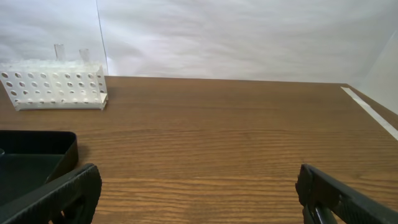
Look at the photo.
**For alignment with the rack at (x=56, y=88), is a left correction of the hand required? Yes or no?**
Yes

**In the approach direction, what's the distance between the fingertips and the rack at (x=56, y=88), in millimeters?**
The approach-axis offset between the TCP and the rack at (x=56, y=88) is 286 millimeters.

